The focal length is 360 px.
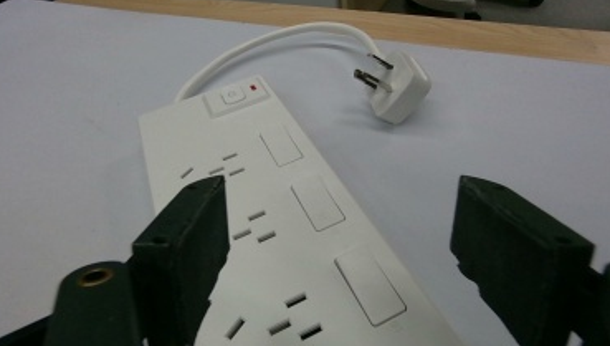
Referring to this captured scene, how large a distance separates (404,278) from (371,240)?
0.020 metres

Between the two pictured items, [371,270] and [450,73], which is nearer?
[371,270]

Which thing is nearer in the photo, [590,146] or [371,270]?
[371,270]

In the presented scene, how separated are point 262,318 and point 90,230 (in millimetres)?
126

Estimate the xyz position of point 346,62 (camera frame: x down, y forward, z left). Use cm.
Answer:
(-8.7, 28.4, -3.3)

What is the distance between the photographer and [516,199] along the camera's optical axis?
83 millimetres

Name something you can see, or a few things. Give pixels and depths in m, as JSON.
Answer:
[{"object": "plug", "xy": [397, 90], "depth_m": 0.208}]

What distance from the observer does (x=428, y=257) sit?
6.31 inches

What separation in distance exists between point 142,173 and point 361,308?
16.4cm

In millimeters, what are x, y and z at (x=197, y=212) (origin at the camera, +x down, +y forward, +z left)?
(8, 76, 22)

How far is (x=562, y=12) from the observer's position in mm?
1525

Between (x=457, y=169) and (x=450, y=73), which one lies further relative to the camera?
(x=450, y=73)

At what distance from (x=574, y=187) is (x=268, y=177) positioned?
0.493 ft

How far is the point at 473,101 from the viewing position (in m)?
0.231

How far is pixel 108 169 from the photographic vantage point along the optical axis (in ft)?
0.758

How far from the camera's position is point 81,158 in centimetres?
24.3

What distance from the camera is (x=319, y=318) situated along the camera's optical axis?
0.123 m

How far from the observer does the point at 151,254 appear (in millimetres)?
63
